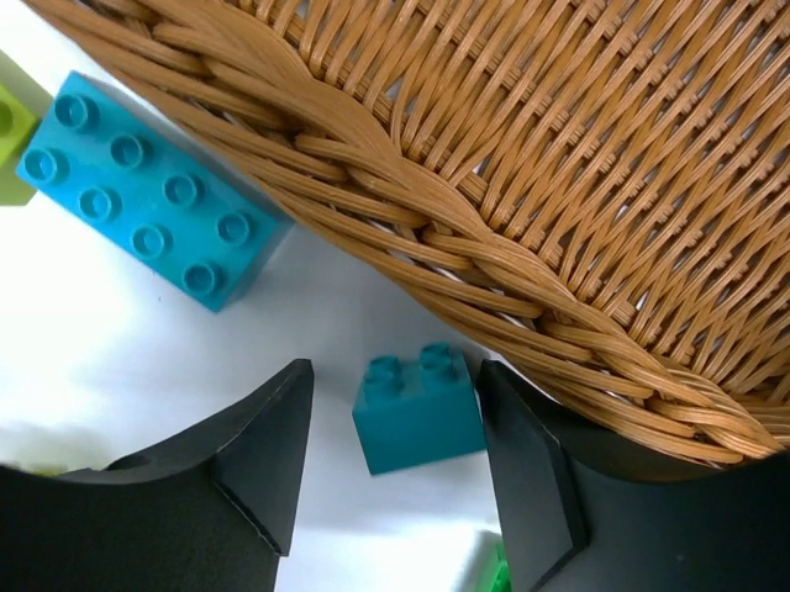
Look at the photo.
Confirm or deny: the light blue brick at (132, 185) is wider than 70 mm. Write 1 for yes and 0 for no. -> 0
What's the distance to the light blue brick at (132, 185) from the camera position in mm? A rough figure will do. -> It's about 125 mm away.
